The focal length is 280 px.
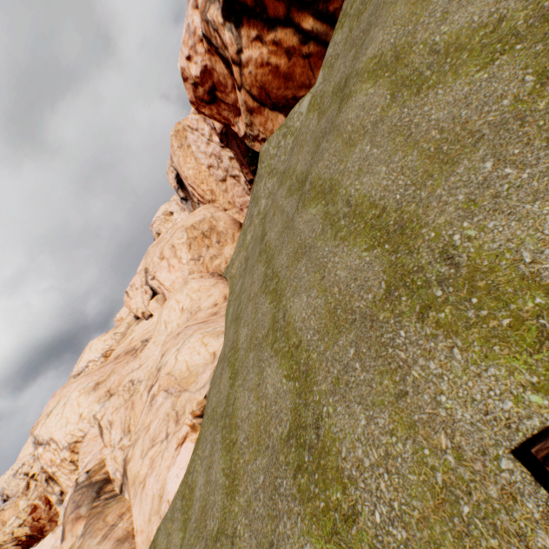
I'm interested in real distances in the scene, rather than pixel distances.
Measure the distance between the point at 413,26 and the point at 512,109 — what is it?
4.21m

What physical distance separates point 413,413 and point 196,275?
2562cm

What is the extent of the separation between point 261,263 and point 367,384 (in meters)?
8.51

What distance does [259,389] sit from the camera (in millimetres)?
6702

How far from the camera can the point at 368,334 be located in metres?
4.12

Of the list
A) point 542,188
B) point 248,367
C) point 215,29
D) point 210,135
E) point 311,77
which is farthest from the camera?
point 210,135

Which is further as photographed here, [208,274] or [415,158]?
[208,274]

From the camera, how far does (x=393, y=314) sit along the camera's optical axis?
151 inches

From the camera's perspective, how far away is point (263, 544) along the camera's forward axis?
4.25m

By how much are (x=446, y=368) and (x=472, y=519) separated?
122 centimetres

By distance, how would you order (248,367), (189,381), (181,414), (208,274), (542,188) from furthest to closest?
(208,274), (189,381), (181,414), (248,367), (542,188)

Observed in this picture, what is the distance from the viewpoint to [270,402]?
6043 mm

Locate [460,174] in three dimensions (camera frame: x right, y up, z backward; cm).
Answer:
(255, 137, -381)

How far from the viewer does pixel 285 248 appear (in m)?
9.17

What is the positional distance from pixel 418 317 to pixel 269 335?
15.0 ft

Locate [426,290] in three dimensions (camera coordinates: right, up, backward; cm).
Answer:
(192, -20, -353)

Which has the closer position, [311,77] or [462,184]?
[462,184]

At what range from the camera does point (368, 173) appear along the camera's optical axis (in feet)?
19.2

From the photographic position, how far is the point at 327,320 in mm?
5316

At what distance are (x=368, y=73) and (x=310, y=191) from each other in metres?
3.23

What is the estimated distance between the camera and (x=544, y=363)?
93.2 inches

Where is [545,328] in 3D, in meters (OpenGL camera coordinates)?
(2.38, -0.48, -2.45)

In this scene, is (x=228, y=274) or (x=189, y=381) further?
(x=228, y=274)
